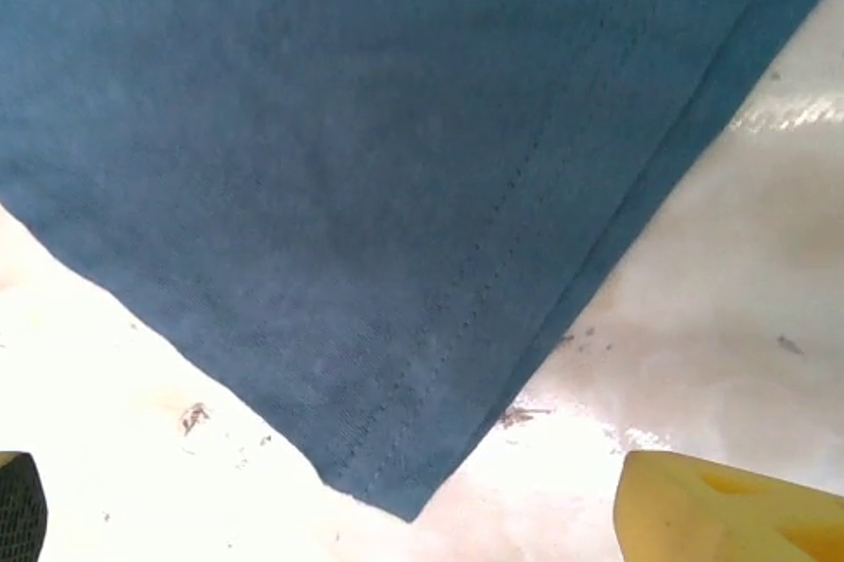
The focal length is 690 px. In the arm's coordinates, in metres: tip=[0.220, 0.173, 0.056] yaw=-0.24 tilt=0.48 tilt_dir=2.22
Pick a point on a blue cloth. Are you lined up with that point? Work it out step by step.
Blue cloth: pixel (342, 82)
Going straight down, the gripper lands at: (417, 371)
Gap right in the picture: about -0.015 m
Gap up in the picture: about 0.057 m
Picture right, in the arm's axes = (cos(yaw), sin(yaw)) = (cos(-0.24), sin(-0.24)) = (0.971, -0.238)
Picture up, in the arm's axes = (-sin(yaw), cos(yaw)) = (0.238, 0.971)
Move = gap right * picture right + gap up * picture up = -0.015 * (0.971, -0.238) + 0.057 * (0.238, 0.971) = (-0.001, 0.059) m
Target = tip + move = (0.220, 0.173) + (-0.001, 0.059) = (0.219, 0.232) m
Distance to move = sqrt((-0.001)^2 + 0.059^2) = 0.059 m
Lined up (within 0.02 m)? 0.059 >= 0.02, so no
